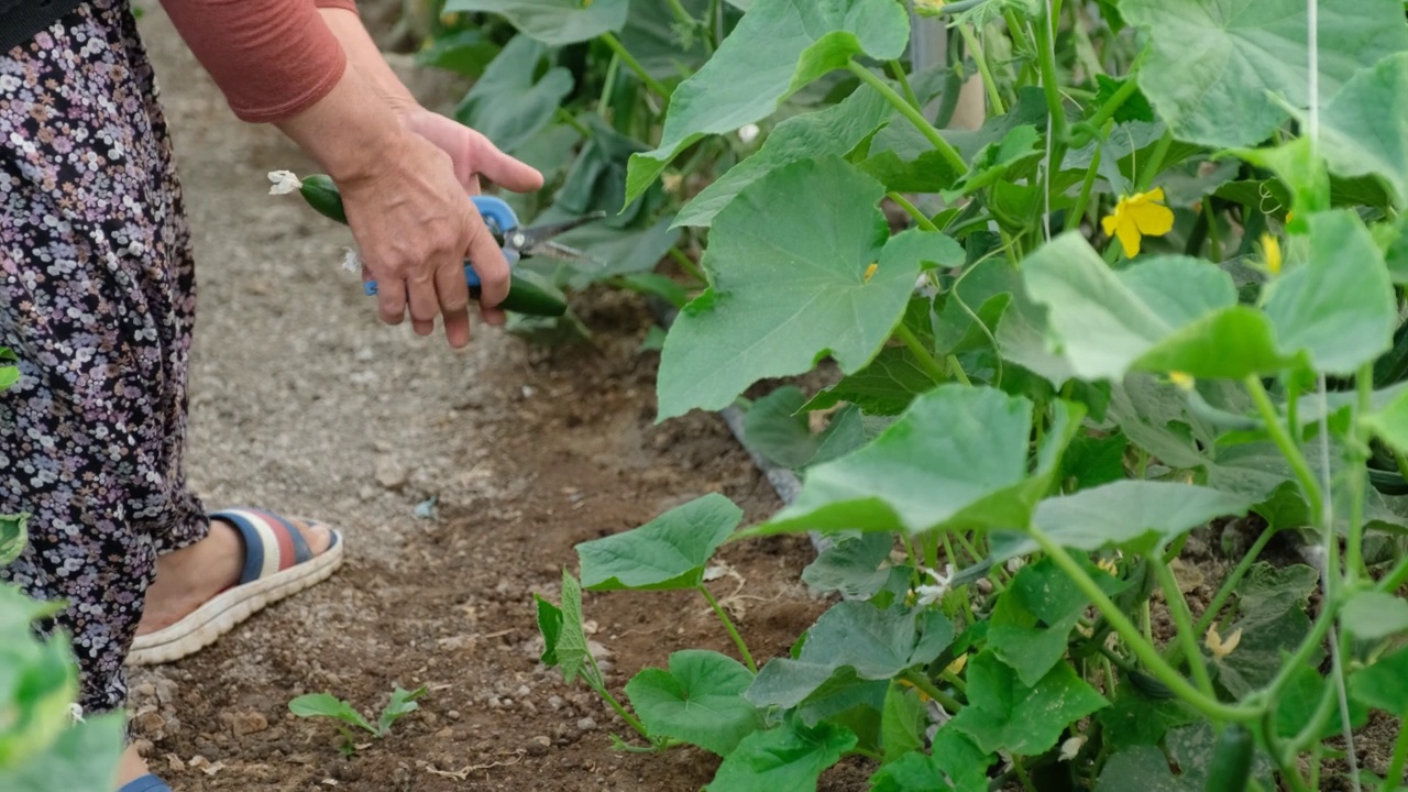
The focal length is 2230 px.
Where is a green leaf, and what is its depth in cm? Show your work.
Position in the image: (930, 470)
Edge pixels: (744, 531), (1067, 425)
Size in the image = sqrt((1067 - 744)**2 + (531 - 425)**2) = 340 px
Physical size ~ 14.2 cm
Depth = focal length * physical size / size in the image = 2230 * 14.2 / 340 = 93.1 cm
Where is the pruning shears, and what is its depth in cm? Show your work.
Position in the image: (517, 239)
Edge pixels: (362, 286), (604, 216)
Size in the image = sqrt((604 - 362)**2 + (286 - 216)**2) = 252 px
Physical size ~ 15.8 cm
Depth = focal length * physical size / size in the image = 2230 * 15.8 / 252 = 139.8 cm
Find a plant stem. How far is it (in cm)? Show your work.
Position in the image: (1137, 640)
Edge pixels: (1029, 530), (1245, 722)
Size in the image = sqrt((1245 - 1029)**2 + (722 - 530)**2) = 289 px
Physical size ~ 12.3 cm
Depth = focal length * physical size / size in the image = 2230 * 12.3 / 289 = 94.9 cm
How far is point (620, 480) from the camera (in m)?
1.712
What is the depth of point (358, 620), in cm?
153.2
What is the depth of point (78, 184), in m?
1.238
